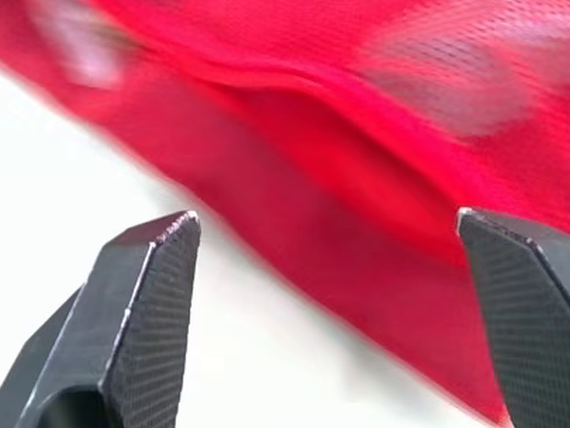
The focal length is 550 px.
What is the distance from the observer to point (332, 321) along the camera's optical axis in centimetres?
16.7

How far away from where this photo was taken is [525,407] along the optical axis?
77 mm

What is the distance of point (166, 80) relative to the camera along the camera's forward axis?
0.659 feet

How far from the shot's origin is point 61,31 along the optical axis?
0.22m

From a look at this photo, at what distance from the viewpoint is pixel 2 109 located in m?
0.22

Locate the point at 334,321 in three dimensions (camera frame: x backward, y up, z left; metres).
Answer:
(-0.167, -0.032, -0.015)

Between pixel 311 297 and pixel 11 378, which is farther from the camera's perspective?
pixel 311 297

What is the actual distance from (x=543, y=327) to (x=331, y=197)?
0.358 feet

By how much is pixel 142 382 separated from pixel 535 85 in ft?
0.49

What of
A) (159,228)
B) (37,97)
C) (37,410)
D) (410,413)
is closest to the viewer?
(37,410)

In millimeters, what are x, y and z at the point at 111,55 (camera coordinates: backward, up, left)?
(-209, 62, 68)

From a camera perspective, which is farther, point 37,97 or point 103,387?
point 37,97

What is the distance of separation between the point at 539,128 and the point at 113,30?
0.513 ft

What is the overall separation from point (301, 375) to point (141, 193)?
0.09 meters

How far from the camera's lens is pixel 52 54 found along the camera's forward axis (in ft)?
0.72

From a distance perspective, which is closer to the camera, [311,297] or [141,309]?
[141,309]

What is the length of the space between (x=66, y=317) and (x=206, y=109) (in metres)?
0.14

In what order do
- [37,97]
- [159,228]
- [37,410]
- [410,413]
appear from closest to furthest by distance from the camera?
[37,410] → [159,228] → [410,413] → [37,97]

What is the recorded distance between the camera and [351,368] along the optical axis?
0.16 metres

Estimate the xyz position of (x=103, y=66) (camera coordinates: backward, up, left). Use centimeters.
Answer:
(-21.1, 5.8, 7.2)

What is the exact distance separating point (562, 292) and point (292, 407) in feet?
0.34

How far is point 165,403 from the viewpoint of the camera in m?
0.07

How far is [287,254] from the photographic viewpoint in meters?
0.18
